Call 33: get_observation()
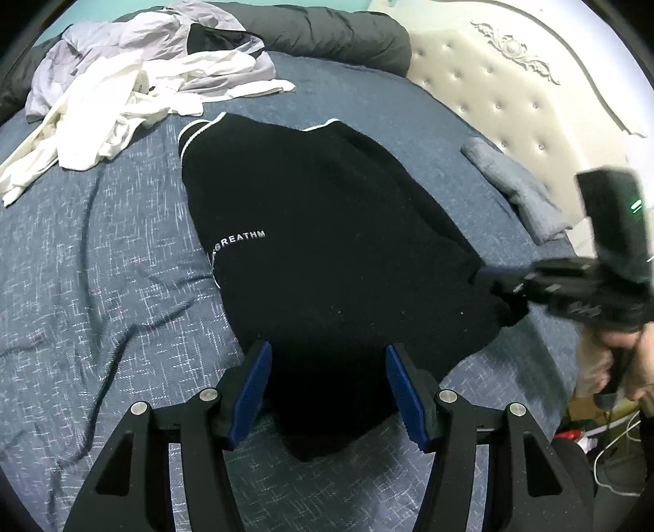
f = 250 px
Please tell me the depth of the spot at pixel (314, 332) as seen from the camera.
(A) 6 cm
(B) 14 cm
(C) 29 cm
(B) 14 cm
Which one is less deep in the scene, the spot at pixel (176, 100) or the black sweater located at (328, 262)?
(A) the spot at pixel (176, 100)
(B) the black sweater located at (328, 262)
(B) the black sweater located at (328, 262)
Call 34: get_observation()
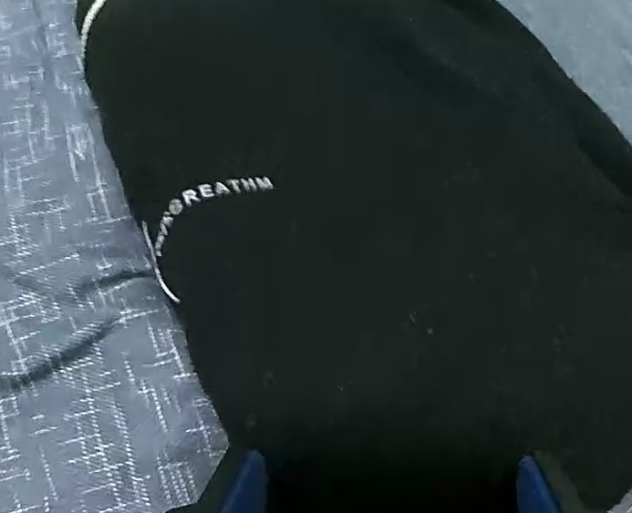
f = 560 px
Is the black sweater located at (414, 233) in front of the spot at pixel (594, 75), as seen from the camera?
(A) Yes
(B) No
(A) Yes
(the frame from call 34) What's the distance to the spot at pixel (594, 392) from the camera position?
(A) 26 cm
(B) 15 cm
(B) 15 cm
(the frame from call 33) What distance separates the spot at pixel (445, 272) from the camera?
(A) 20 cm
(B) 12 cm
(A) 20 cm
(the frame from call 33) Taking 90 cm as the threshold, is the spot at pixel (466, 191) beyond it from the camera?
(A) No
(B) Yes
(A) No
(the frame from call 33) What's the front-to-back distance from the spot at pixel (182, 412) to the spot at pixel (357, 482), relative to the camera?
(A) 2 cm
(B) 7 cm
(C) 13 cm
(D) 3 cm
(B) 7 cm
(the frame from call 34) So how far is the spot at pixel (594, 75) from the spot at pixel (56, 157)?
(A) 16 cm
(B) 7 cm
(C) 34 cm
(C) 34 cm
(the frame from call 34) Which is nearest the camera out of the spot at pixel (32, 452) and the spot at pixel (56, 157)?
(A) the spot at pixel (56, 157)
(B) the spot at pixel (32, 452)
(B) the spot at pixel (32, 452)
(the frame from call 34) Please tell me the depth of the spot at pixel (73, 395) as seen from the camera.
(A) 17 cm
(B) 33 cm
(A) 17 cm
